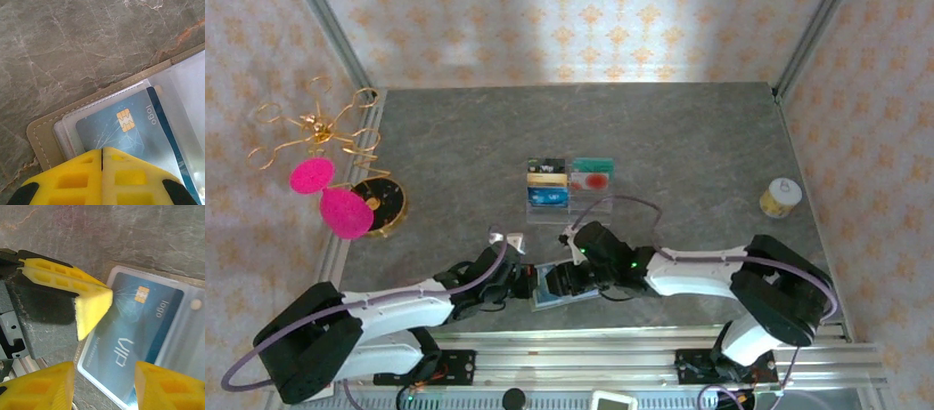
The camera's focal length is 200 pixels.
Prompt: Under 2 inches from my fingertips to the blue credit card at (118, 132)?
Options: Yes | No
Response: Yes

